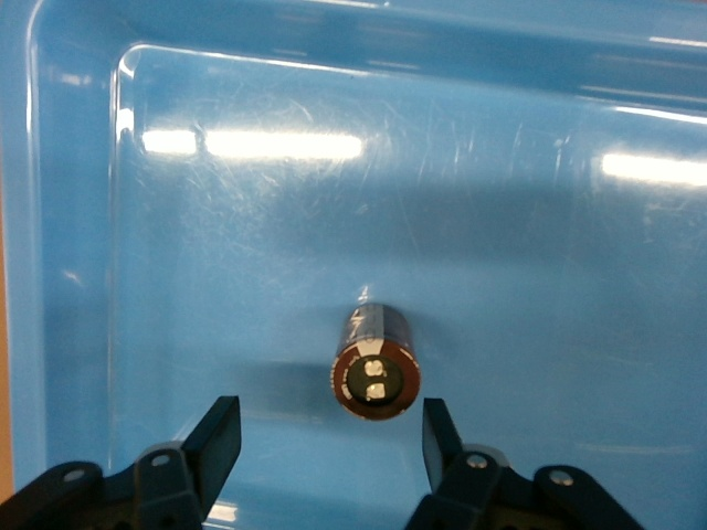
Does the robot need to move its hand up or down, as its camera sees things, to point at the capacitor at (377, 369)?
Up.

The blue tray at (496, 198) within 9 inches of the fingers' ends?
Yes.

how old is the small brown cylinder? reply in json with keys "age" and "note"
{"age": null, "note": "can't tell its age from a photo"}

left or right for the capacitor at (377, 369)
Right.

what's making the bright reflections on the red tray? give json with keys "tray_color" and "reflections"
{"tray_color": "blue, not red", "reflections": "look like they come from lights overhead"}

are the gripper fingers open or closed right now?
open, with a gap between them

